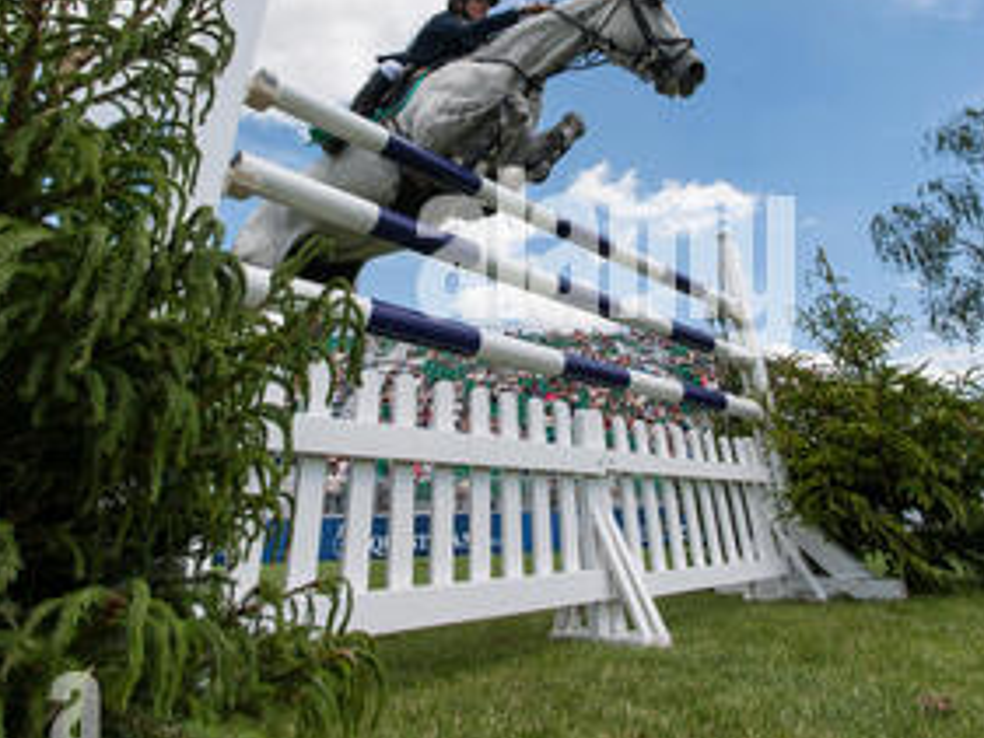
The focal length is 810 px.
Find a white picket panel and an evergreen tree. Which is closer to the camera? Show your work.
White picket panel: at (530, 487), depth ≈ 335.0 cm
Evergreen tree: at (905, 456), depth ≈ 445.1 cm
Depths: 335.0 < 445.1
Closer: white picket panel
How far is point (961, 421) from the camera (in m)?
4.544
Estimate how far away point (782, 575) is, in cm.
449.9
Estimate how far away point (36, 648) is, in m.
1.279
